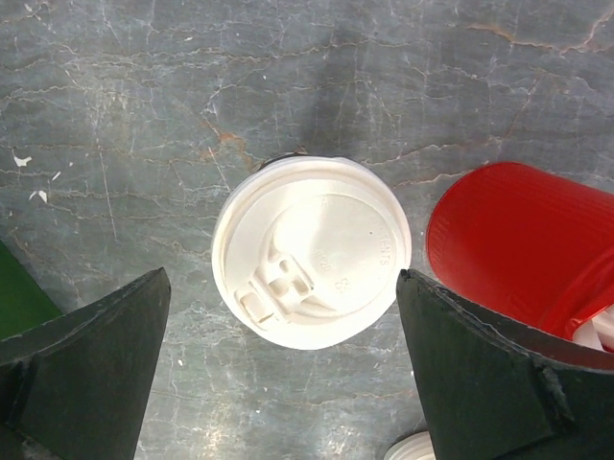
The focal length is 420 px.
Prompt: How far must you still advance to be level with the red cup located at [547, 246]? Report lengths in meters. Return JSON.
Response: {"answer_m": 0.04}

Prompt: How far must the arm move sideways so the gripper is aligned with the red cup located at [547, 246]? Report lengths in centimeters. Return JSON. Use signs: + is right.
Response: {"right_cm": 12}

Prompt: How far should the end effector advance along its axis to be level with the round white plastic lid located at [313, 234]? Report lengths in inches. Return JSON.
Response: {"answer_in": 1}

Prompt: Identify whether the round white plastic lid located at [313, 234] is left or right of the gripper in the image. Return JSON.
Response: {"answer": "right"}

